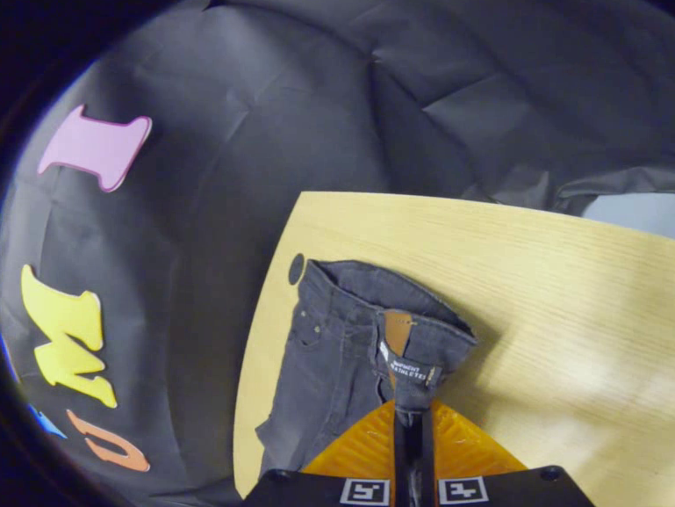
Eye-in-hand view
> Of the two, the spot at (278, 126) and the spot at (349, 211), which is closest to the camera?
The spot at (349, 211).
> If I'm looking through this camera, how far away is the spot at (383, 111)? A rough figure will do.
59 centimetres.
> For the spot at (335, 462) and the spot at (510, 184), whose distance to the camera is larger?
The spot at (510, 184).
> Compare the spot at (385, 267) with the spot at (209, 310): which one is closer to the camera?
The spot at (385, 267).
> how far between the spot at (209, 310) and the spot at (335, 462)
A rough figure will do.
56 centimetres.
